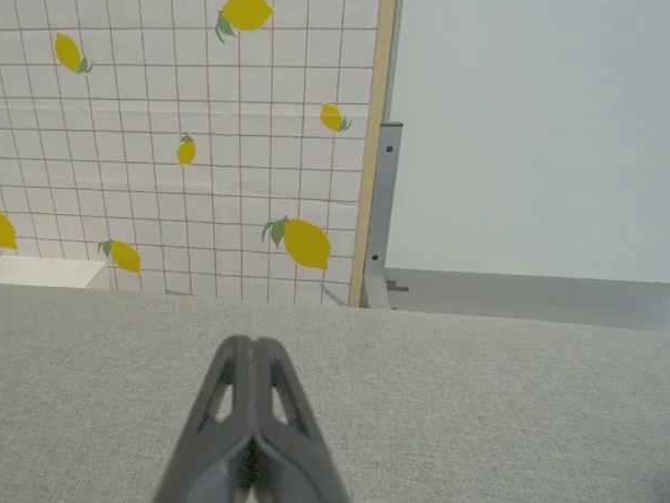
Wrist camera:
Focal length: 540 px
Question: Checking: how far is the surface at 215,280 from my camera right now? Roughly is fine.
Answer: In this image, the depth of the surface at 215,280 is roughly 98 centimetres.

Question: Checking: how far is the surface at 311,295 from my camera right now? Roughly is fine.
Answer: In this image, the depth of the surface at 311,295 is roughly 97 centimetres.

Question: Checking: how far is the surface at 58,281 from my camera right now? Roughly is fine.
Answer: In this image, the depth of the surface at 58,281 is roughly 89 centimetres.

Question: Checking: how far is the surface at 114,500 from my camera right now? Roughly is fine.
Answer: In this image, the depth of the surface at 114,500 is roughly 24 centimetres.

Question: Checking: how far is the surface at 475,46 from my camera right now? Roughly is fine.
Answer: In this image, the depth of the surface at 475,46 is roughly 100 centimetres.

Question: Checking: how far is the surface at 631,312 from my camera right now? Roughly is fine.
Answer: In this image, the depth of the surface at 631,312 is roughly 121 centimetres.

